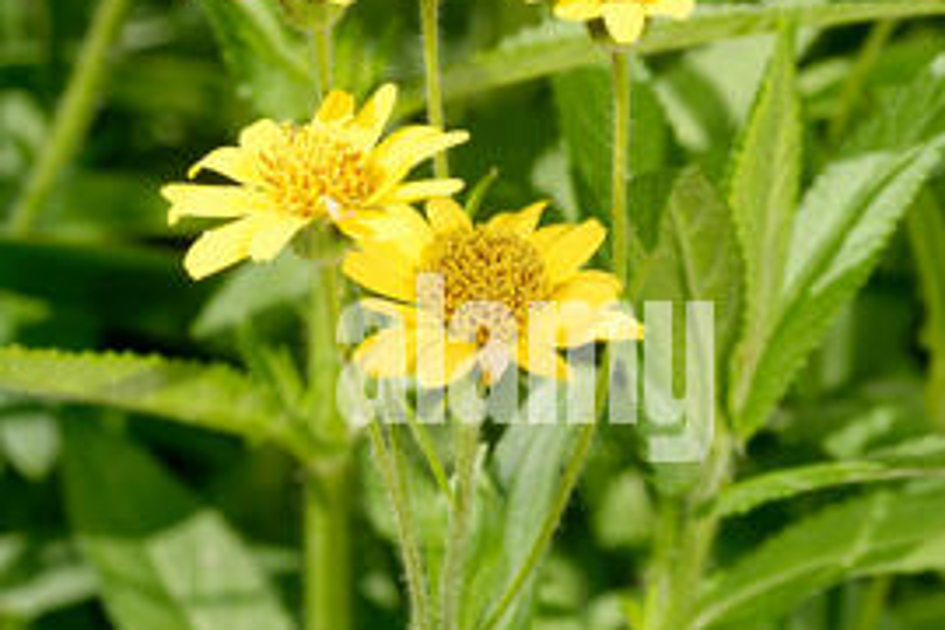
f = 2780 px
1. If I'm looking through this camera, how far away is the flower center disc at (484, 281)?
16.3 inches.
2. Tell me the width of the flower center disc at (484, 281) in the real world.
0.7 inches.
3. If you stretched a string from the flower center disc at (484, 281) straight to the yellow daisy-like flower at (309, 180), how long would it be?
1.2 inches.
4. Nearer to camera: the yellow daisy-like flower at (309, 180), or the lance-shaped leaf at (197, 628)?
The yellow daisy-like flower.
5. From end to end, how long is the yellow daisy-like flower at (309, 180)?
1.8 inches.
